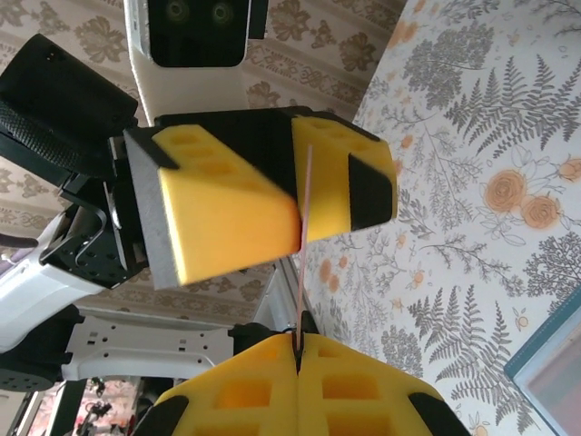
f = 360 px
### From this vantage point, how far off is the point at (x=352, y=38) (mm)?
Approx. 632 mm.

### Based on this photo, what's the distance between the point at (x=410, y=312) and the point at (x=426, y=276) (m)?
Approx. 0.04 m.

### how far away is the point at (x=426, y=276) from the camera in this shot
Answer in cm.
Approx. 39 cm.

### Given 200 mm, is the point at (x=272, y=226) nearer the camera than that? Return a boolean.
True

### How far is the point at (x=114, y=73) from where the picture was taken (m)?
Approx. 0.56 m.

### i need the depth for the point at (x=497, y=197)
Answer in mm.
Approx. 330 mm.

